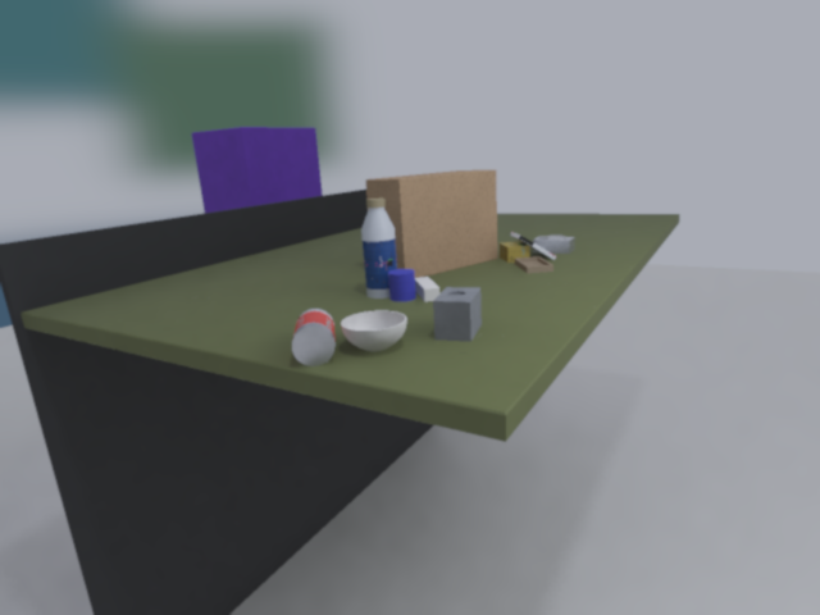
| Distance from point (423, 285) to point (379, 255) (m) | 0.086 |
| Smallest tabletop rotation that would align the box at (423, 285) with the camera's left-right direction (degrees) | 79 |
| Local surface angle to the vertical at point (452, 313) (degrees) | 0 |
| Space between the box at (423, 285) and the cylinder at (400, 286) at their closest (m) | 0.007 |
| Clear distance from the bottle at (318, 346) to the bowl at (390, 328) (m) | 0.010 |
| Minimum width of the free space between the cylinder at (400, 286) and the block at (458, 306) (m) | 0.138 |
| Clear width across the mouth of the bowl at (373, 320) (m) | 0.077 |
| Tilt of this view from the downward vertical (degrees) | 74 |
